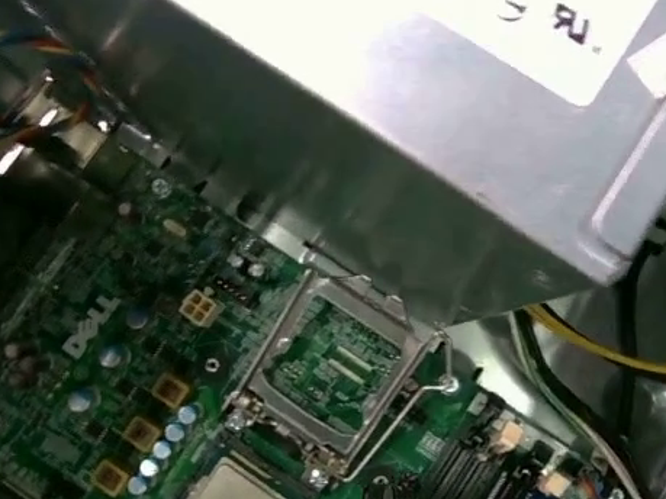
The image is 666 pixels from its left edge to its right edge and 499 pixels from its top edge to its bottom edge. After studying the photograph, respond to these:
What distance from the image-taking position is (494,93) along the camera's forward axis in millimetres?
79

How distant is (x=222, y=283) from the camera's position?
212mm

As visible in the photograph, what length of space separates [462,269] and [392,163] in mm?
37

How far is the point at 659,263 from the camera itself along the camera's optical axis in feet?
0.738

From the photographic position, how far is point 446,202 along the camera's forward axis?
0.279 feet

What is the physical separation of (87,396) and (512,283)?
6.78 inches

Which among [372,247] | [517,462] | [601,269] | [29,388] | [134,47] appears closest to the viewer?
[601,269]

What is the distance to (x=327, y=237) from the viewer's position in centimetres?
18.8

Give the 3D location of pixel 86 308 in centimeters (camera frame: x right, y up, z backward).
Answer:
(-9.3, -2.2, -21.8)

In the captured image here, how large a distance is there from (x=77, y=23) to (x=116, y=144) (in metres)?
0.080

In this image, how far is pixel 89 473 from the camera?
0.207 metres

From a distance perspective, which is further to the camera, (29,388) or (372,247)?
(29,388)

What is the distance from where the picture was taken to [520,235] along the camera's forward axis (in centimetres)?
7.7

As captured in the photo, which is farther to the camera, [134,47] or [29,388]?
[29,388]

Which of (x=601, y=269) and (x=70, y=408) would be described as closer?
(x=601, y=269)

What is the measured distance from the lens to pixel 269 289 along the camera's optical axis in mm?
218

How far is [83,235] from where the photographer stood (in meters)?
0.222

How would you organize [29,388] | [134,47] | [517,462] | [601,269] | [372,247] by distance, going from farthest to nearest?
[29,388] → [517,462] → [372,247] → [134,47] → [601,269]

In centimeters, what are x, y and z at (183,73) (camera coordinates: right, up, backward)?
(-2.9, 3.4, -11.5)

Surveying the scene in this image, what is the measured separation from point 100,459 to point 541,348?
0.171 m

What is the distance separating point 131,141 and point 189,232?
45 millimetres

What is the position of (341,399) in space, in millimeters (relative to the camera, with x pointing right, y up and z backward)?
(3, -55, -209)
